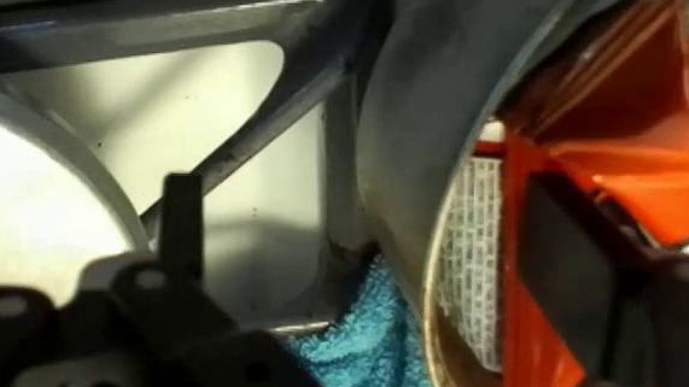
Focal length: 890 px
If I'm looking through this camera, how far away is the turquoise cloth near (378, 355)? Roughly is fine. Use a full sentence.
Looking through the camera, the turquoise cloth near (378, 355) is about 12 in away.

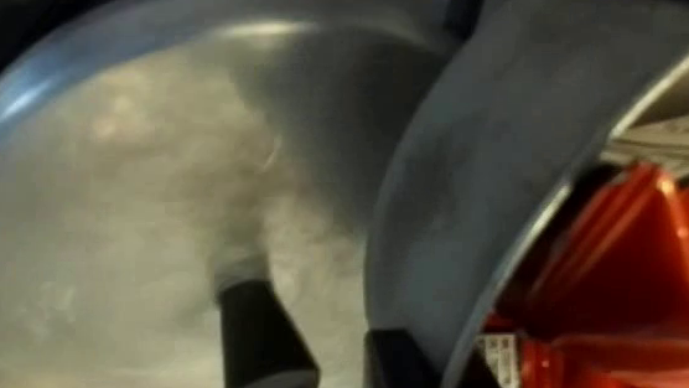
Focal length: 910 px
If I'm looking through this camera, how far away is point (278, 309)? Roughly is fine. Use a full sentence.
Looking through the camera, point (278, 309) is about 8 in away.

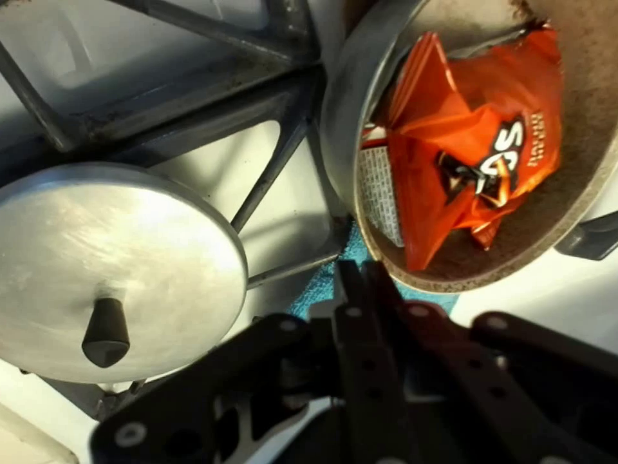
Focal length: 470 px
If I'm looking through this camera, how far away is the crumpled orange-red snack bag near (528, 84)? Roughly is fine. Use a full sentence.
Looking through the camera, the crumpled orange-red snack bag near (528, 84) is about 8 in away.

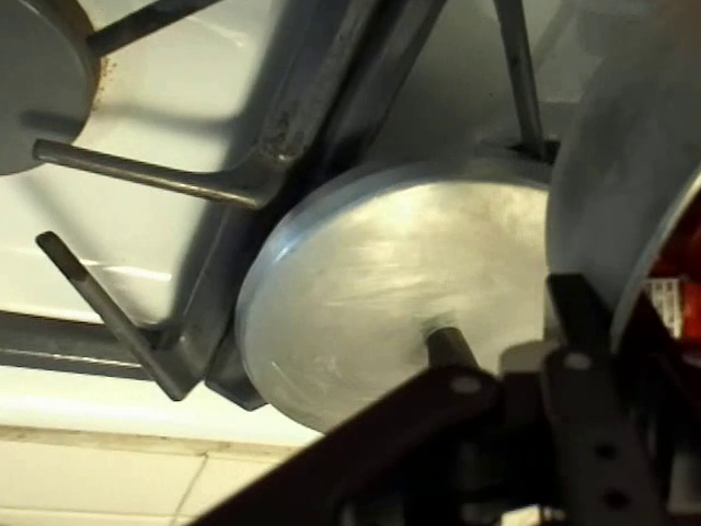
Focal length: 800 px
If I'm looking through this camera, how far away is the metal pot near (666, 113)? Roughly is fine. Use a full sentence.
Looking through the camera, the metal pot near (666, 113) is about 5 in away.

